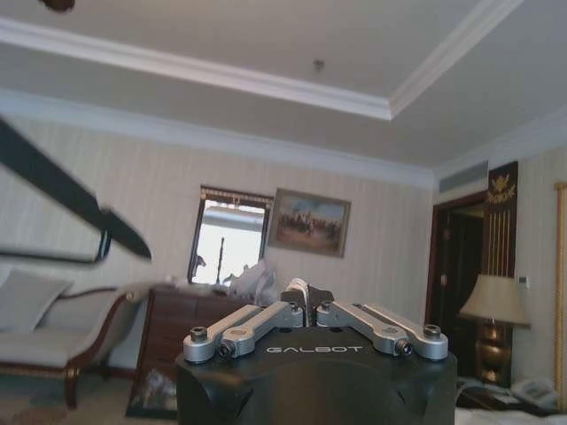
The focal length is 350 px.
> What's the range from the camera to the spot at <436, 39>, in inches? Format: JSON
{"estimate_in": 81.7}
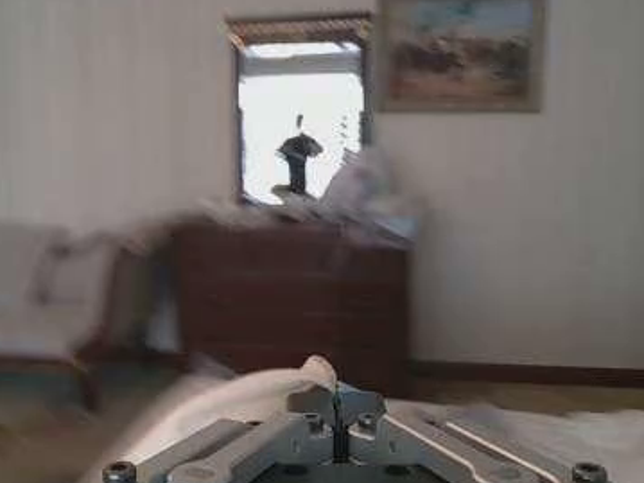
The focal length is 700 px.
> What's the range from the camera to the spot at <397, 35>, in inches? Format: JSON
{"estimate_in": 138.5}
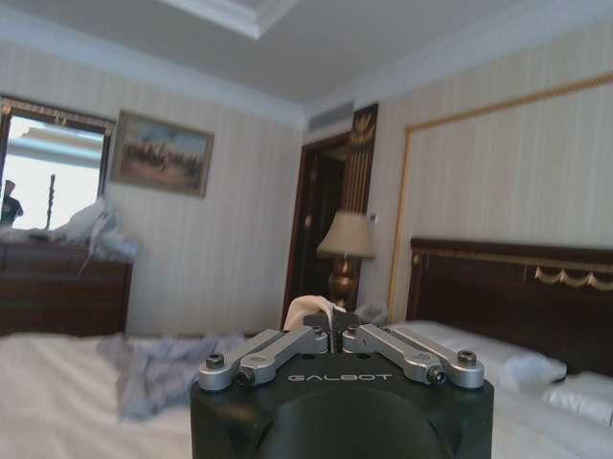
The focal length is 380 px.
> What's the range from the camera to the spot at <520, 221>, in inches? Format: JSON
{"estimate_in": 77.4}
